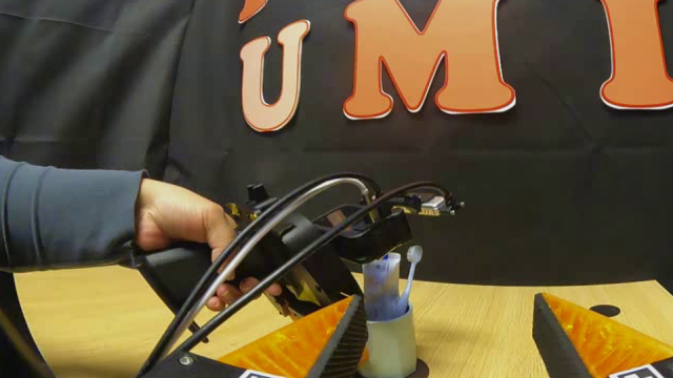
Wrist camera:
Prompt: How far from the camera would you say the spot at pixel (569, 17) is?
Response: 39.7 cm from the camera.

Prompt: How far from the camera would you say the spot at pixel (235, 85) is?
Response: 95.1 cm from the camera.

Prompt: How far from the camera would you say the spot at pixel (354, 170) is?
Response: 71.4 cm from the camera.

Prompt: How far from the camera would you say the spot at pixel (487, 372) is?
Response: 28.7 cm from the camera.

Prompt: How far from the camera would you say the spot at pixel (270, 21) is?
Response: 84.6 cm from the camera.

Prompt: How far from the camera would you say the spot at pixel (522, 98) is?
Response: 47.8 cm from the camera.

